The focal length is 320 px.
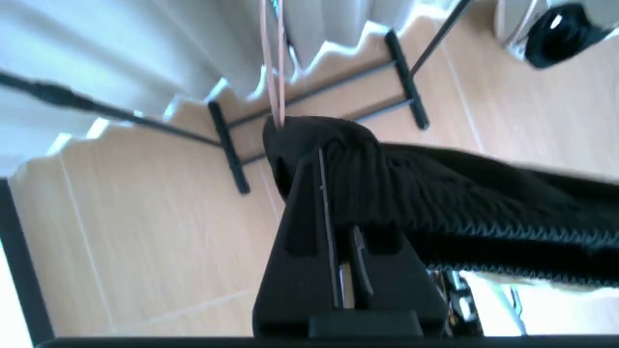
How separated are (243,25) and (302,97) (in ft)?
1.28

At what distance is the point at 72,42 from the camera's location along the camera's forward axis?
76.7 centimetres

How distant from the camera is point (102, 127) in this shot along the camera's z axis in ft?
4.45

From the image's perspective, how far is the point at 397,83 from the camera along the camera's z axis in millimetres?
1246

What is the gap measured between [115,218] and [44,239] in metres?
0.34

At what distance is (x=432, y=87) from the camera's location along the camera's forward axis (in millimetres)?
1231

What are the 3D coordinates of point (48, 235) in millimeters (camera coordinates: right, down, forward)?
(-1101, 266, 1351)

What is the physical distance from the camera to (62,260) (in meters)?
1.34

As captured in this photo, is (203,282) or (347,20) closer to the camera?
(347,20)

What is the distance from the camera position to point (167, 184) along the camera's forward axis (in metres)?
1.32

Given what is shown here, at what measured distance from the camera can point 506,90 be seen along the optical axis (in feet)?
3.95

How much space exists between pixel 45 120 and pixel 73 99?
2.757ft

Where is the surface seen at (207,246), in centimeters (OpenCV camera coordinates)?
(-39.9, 29.9, 129.2)

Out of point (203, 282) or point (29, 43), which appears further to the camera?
point (203, 282)

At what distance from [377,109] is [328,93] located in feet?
0.68

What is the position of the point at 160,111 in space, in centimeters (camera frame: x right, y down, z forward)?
(-59.6, -25.5, 129.8)

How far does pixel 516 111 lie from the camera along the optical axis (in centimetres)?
119.7

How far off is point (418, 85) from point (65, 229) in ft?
5.20

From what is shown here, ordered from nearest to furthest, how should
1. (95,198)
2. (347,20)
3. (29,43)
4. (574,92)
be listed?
(29,43) < (347,20) < (574,92) < (95,198)

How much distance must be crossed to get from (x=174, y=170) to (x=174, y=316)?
0.60 meters

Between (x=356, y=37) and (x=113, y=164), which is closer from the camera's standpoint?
(x=356, y=37)

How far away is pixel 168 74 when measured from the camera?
1010 millimetres

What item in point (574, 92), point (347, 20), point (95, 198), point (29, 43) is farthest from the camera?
point (95, 198)
